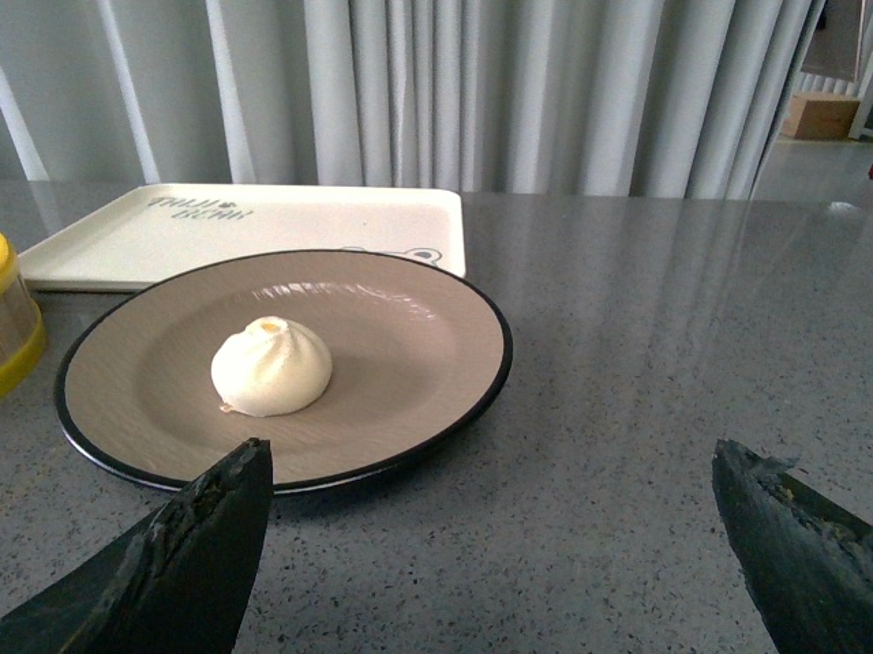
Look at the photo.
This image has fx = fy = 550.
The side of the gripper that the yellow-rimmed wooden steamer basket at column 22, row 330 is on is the left.
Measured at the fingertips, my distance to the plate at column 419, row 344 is 9 in.
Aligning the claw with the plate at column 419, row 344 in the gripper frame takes 1 in to the left and 4 in down.
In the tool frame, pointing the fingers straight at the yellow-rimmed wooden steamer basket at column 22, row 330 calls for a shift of 10 in to the left and 4 in down.
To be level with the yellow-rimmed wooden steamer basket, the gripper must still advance 8 in.
